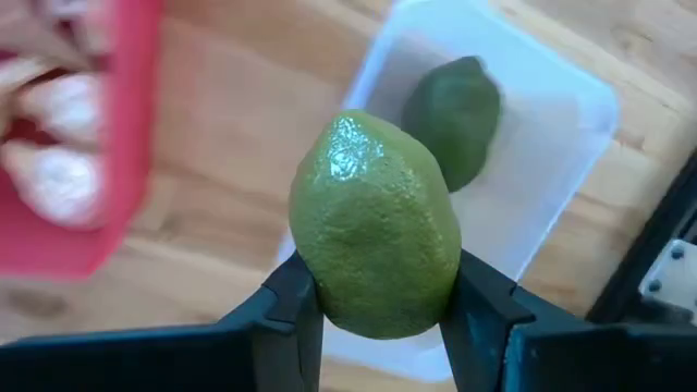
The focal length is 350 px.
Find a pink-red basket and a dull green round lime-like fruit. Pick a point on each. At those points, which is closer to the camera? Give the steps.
Pink-red basket: at (47, 250), depth: about 16.1 cm
Dull green round lime-like fruit: at (376, 229), depth: about 8.0 cm
Depths: 8.0 < 16.1
Closer: dull green round lime-like fruit
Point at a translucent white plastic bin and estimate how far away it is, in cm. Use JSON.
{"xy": [558, 125], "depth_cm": 24.6}
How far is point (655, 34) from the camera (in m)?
0.24
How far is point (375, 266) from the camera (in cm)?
8.3
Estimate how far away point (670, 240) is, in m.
0.27
